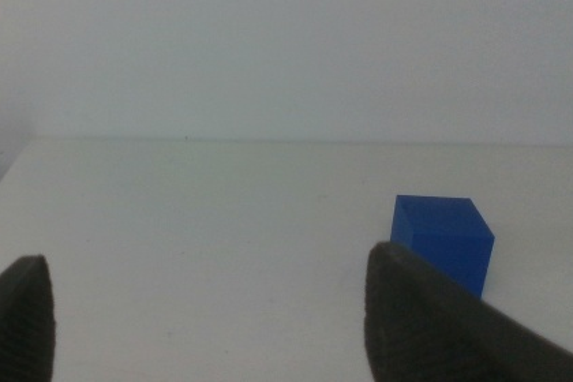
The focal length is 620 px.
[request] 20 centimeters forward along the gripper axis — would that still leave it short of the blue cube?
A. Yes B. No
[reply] A. Yes
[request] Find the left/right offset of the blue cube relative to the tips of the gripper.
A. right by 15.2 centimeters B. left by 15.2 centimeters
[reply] A. right by 15.2 centimeters
